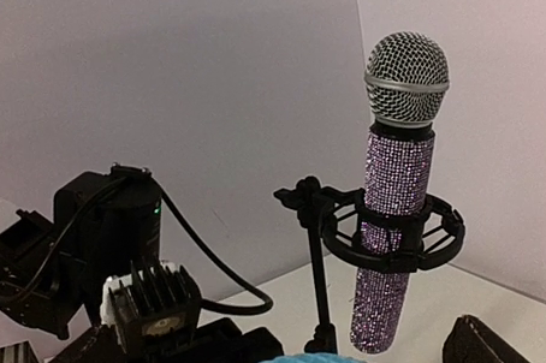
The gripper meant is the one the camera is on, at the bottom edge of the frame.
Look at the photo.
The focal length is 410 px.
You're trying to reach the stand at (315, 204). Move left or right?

It's right for the stand at (315, 204).

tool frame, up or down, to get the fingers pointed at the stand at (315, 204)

It's down in the gripper's frame.

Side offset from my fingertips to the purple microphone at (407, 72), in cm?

Close to 6.9 cm right.

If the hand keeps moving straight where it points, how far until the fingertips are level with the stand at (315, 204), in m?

Around 0.199 m forward.

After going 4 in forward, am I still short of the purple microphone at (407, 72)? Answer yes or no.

Yes.

